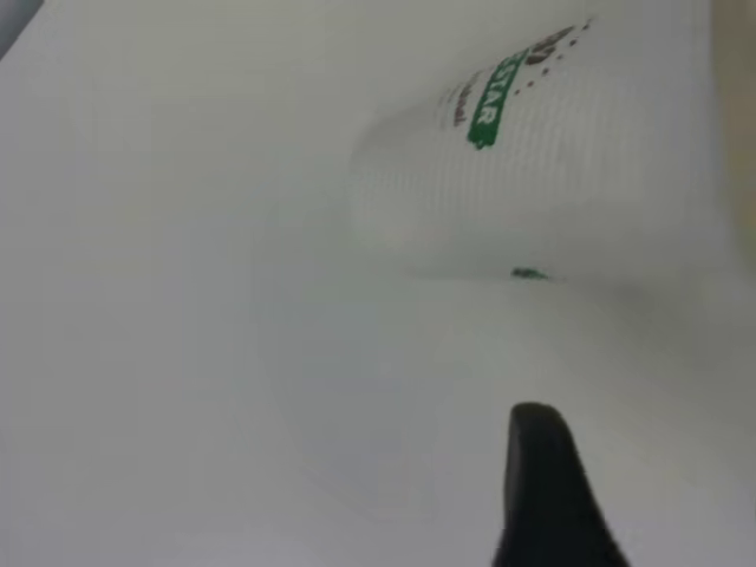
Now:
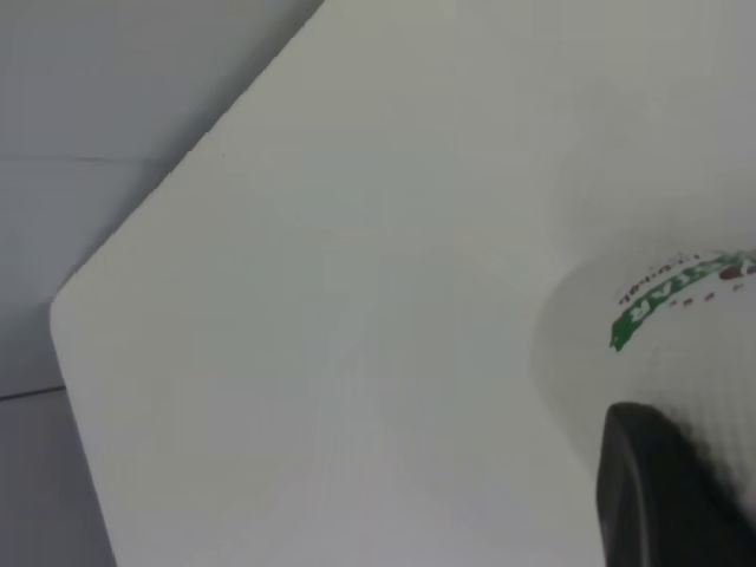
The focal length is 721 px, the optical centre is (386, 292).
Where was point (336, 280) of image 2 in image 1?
[167, 186]
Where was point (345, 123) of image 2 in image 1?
[161, 23]
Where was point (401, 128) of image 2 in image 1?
[217, 23]
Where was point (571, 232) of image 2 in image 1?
[386, 106]
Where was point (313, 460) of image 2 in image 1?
[163, 372]
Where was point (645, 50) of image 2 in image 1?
out of view
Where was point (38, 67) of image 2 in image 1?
out of view
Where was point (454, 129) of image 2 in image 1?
[269, 19]
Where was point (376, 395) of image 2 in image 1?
[220, 295]
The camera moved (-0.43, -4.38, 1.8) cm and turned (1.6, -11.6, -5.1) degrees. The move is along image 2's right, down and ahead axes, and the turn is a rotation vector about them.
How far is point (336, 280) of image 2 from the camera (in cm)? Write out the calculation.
Same point in image 1: (167, 186)
Lens distortion: small
With the camera's turn undone = (167, 186) rotated by (-1.6, 11.6, 5.1) degrees = (328, 198)
Disparity in y = 198 - 280 = -82 px
Pixels from centre = 198 - 292 = -94 px
Depth = (focal length * move down - pixels from centre * move ahead) / disparity = (721 * (-4.38) - (-94) * 1.8) / (-82) = (-3157.98 - (-169.2)) / (-82) = -2988.78 / (-82) = 36.4 cm
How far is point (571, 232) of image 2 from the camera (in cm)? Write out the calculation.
Same point in image 1: (386, 106)
Lens distortion: small
With the camera's turn undone = (386, 106) rotated by (-1.6, 11.6, 5.1) degrees = (549, 131)
Disparity in y = 131 - 232 = -101 px
Pixels from centre = 131 - 292 = -161 px
Depth = (focal length * move down - pixels from centre * move ahead) / disparity = (721 * (-4.38) - (-161) * 1.8) / (-101) = (-3157.98 - (-289.8)) / (-101) = -2868.18 / (-101) = 28.4 cm
